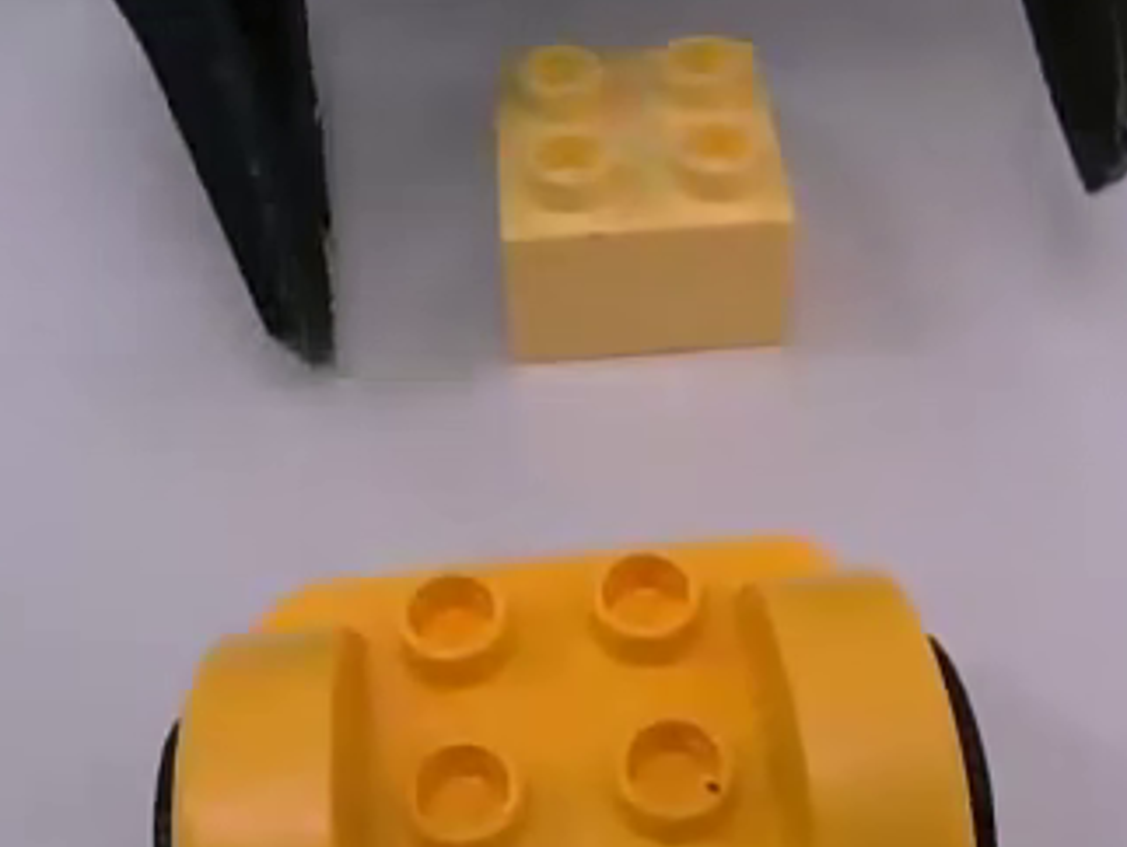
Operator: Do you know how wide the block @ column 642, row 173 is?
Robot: 31 millimetres
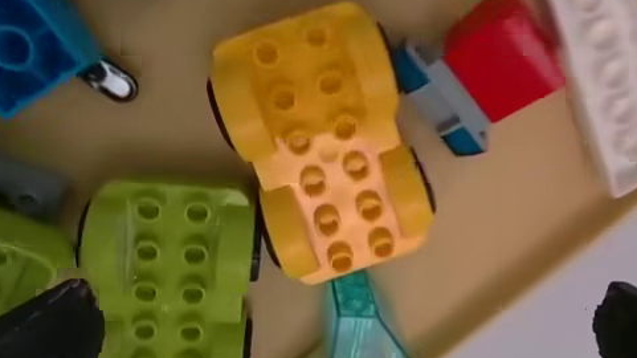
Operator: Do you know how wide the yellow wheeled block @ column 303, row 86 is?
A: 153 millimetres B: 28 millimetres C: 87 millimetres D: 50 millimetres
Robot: D
